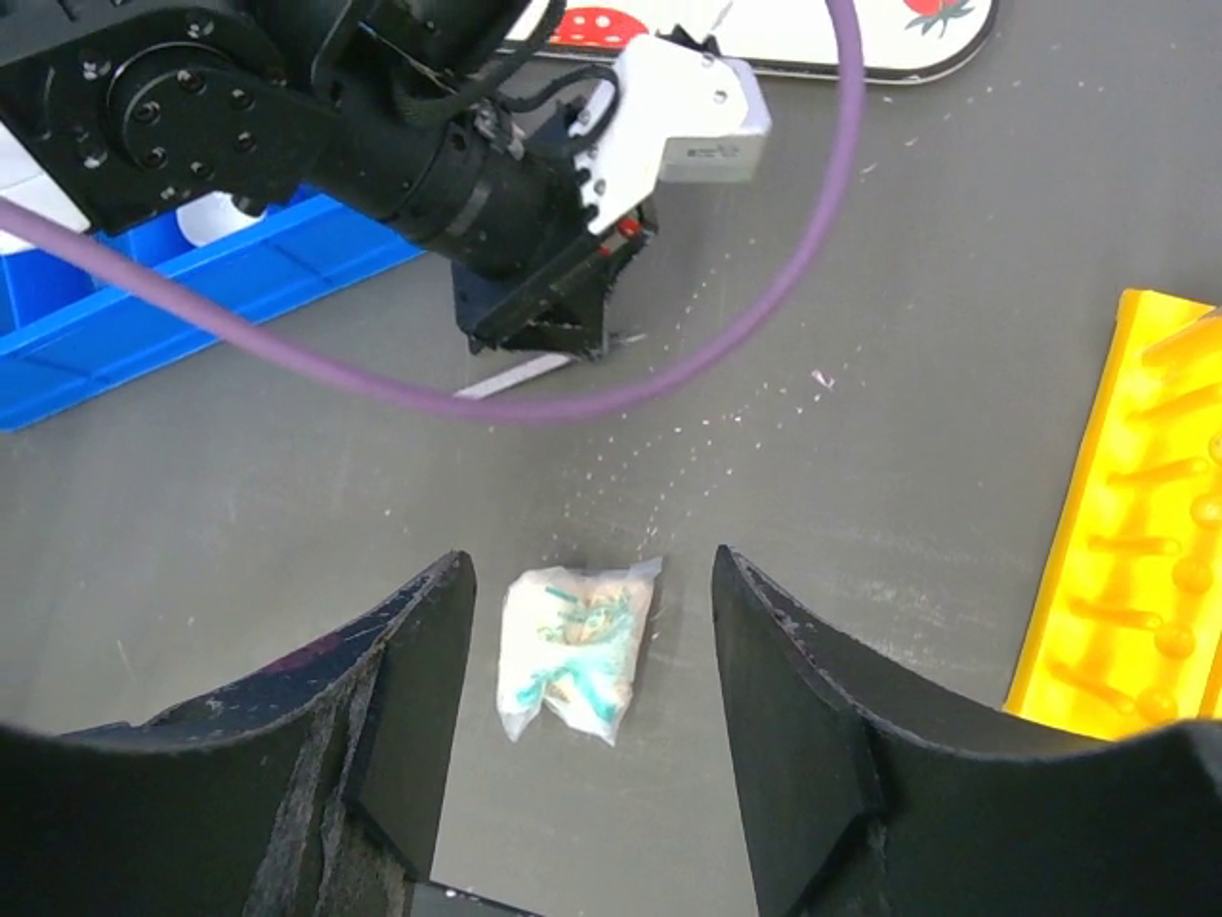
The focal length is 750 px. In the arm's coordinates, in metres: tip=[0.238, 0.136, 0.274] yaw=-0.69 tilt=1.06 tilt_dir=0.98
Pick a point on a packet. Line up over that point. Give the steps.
Packet: at (573, 654)
Where the gripper would land: (687, 588)
Error right in the image ≈ -0.054 m
Error up in the image ≈ -0.033 m
Image right, in the arm's axes = (cos(yaw), sin(yaw)) = (cos(-0.69), sin(-0.69)) = (0.771, -0.637)
Image up, in the arm's axes = (-sin(yaw), cos(yaw)) = (0.637, 0.771)
Move = error right * image right + error up * image up = -0.054 * (0.771, -0.637) + (-0.033) * (0.637, 0.771) = (-0.063, 0.009) m
Goal = tip + move = (0.238, 0.136) + (-0.063, 0.009) = (0.175, 0.145) m
Distance to move = sqrt((-0.063)^2 + 0.009^2) = 0.064 m
Lined up before moving (within 0.02 m)? 0.064 >= 0.02, so no
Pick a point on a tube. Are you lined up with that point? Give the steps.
Tube: at (512, 381)
Where the gripper would land: (687, 588)
Error right in the image ≈ -0.097 m
Error up in the image ≈ 0.118 m
Image right, in the arm's axes = (cos(yaw), sin(yaw)) = (cos(-0.69), sin(-0.69)) = (0.771, -0.637)
Image up, in the arm's axes = (-sin(yaw), cos(yaw)) = (0.637, 0.771)
Move = error right * image right + error up * image up = -0.097 * (0.771, -0.637) + 0.118 * (0.637, 0.771) = (0.000, 0.153) m
Goal = tip + move = (0.238, 0.136) + (0.000, 0.153) = (0.238, 0.289) m
Distance to move = sqrt(0.000^2 + 0.153^2) = 0.153 m
Lined up (within 0.02 m)? 0.153 >= 0.02, so no
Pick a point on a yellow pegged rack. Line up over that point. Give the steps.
Yellow pegged rack: at (1127, 554)
Where the gripper would land: (687, 588)
Error right in the image ≈ 0.207 m
Error up in the image ≈ 0.014 m
Image right, in the arm's axes = (cos(yaw), sin(yaw)) = (cos(-0.69), sin(-0.69)) = (0.771, -0.637)
Image up, in the arm's axes = (-sin(yaw), cos(yaw)) = (0.637, 0.771)
Move = error right * image right + error up * image up = 0.207 * (0.771, -0.637) + 0.014 * (0.637, 0.771) = (0.169, -0.121) m
Goal = tip + move = (0.238, 0.136) + (0.169, -0.121) = (0.407, 0.015) m
Distance to move = sqrt(0.169^2 + (-0.121)^2) = 0.208 m
Lined up before moving (within 0.02 m)? 0.208 >= 0.02, so no
